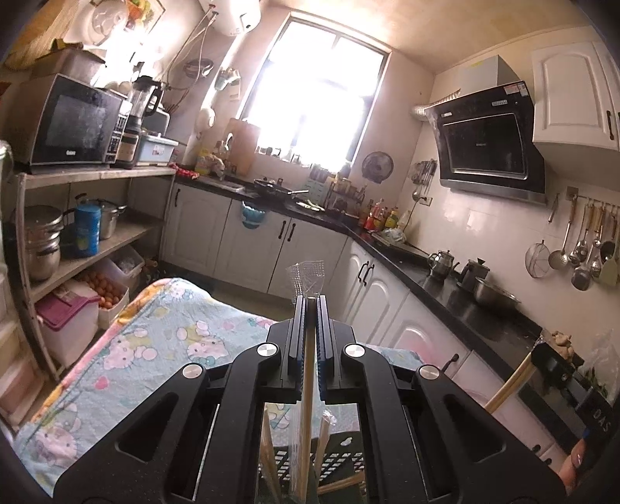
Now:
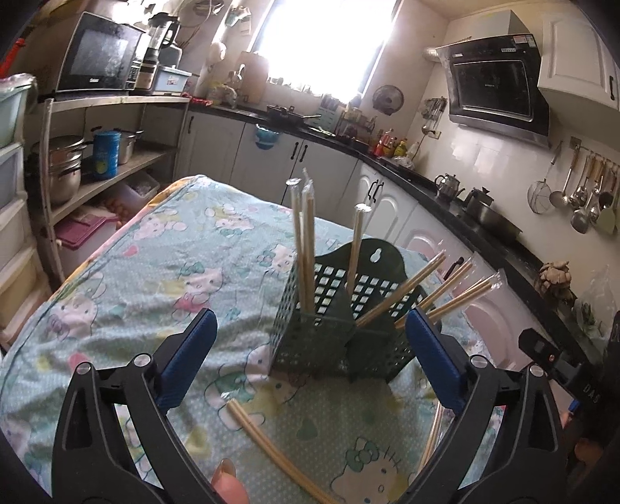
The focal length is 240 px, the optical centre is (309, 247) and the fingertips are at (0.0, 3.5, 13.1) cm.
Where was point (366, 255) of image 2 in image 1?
[336, 442]
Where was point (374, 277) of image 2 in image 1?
[346, 452]
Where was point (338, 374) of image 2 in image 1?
out of view
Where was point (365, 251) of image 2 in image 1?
[335, 440]
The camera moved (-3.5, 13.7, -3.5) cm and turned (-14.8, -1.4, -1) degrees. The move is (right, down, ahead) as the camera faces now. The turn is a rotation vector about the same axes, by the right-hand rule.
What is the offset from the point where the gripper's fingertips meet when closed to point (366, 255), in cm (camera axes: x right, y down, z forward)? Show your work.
In image 1: (336, 442)
Lens distortion: too large to triangulate
Depth ≈ 26.0 cm
Right of the camera = (x - centre x) × depth / focal length = (366 - 309) × 26.0 / 240 = 6.2 cm
Down from the camera = (y - centre y) × depth / focal length = (255 - 247) × 26.0 / 240 = 0.9 cm
Offset = (right, down, depth) - fingertips = (6.2, 0.9, 26.0) - (0.0, 3.5, 13.1) = (6.2, -2.6, 12.9) cm
If I closed now, would that point be between the fingertips? no
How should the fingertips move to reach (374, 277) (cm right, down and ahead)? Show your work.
In image 1: (346, 452)
Lens distortion: too large to triangulate
Depth ≈ 27.7 cm
Right of the camera ≈ 7.8 cm
Down from the camera ≈ 3.6 cm
Offset = (right, down, depth) - fingertips = (7.8, 3.6, 27.7) - (0.0, 3.5, 13.1) = (7.8, 0.1, 14.6) cm
If I closed now, would that point be between the fingertips? no
